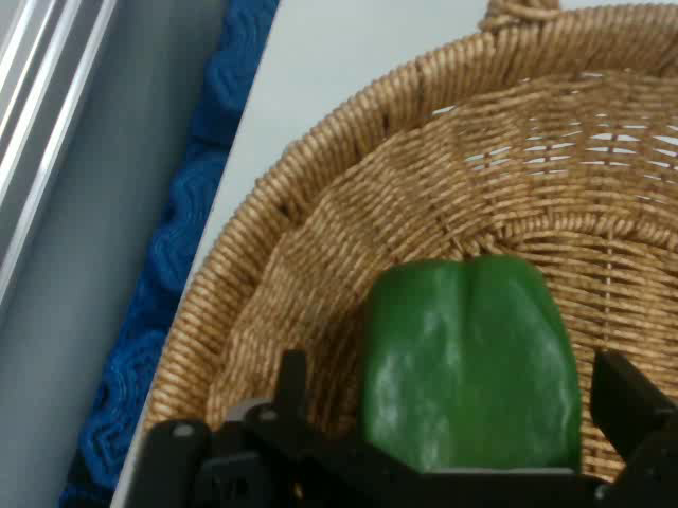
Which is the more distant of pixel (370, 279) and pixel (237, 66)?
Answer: pixel (237, 66)
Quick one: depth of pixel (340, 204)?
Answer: roughly 21.0 cm
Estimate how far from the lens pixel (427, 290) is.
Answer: roughly 18.2 cm
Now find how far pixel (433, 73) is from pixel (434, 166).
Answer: roughly 4.0 cm
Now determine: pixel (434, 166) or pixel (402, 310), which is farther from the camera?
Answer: pixel (434, 166)
